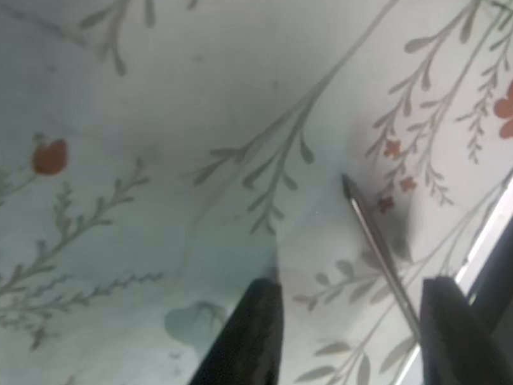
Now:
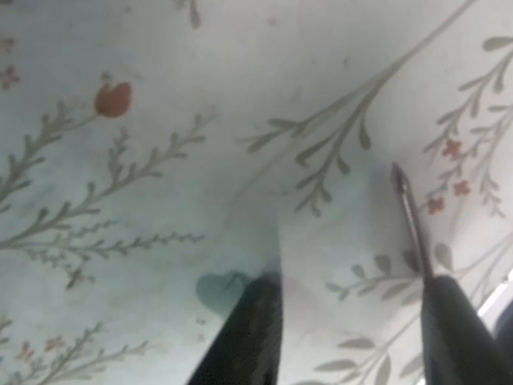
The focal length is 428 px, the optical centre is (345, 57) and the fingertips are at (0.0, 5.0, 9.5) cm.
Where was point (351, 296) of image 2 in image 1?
[320, 305]
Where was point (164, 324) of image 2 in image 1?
[138, 366]
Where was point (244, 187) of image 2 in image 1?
[195, 219]
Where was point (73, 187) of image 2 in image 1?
[22, 248]
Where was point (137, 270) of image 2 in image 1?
[101, 318]
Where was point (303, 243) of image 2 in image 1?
[263, 262]
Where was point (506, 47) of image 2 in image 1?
[427, 47]
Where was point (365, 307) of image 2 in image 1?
[335, 313]
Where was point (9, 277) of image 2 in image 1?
out of view
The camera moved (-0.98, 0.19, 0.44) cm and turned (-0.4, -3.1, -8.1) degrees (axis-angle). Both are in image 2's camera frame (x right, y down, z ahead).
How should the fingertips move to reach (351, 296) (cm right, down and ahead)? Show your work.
In image 1: (320, 305)
Lens distortion: small
Corrected for the turn = (320, 305) rotated by (0.4, 3.1, 8.1) degrees = (309, 296)
Parallax in x = 309 − 351 = -42 px
Pixels from centre = 309 − 345 = -36 px
Depth = (focal length × move right − pixels from centre × move ahead) / parallax = (428 × (-0.98) − (-36) × 0.44) / (-42) = (-419.44 − (-15.84)) / (-42) = -403.6 / (-42) = 9.6 cm
Right of the camera ≈ 0.1 cm
Down from the camera ≈ 5.0 cm
From the fingertips = (right, down, depth) − fingertips = (0.1, 5.0, 9.6) − (0.0, 5.0, 9.5) = (0.1, 0.0, 0.1) cm
Would the fingertips close on that exact spot? yes
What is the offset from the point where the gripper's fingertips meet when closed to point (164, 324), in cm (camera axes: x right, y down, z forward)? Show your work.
In image 1: (138, 366)
Lens distortion: small
Corrected for the turn = (138, 366) rotated by (0.4, 3.1, 8.1) degrees = (127, 324)
Parallax in x = 127 − 164 = -37 px
Pixels from centre = 127 − 345 = -218 px
Depth = (focal length × move right − pixels from centre × move ahead) / parallax = (428 × (-0.98) − (-218) × 0.44) / (-37) = (-419.44 − (-95.92)) / (-37) = -323.52 / (-37) = 8.7 cm
Right of the camera ≈ -3.7 cm
Down from the camera ≈ 5.1 cm
From the fingertips = (right, down, depth) − fingertips = (-3.7, 5.1, 8.7) − (0.0, 5.0, 9.5) = (-3.7, 0.1, -0.8) cm
Would the fingertips close on that exact spot? maybe
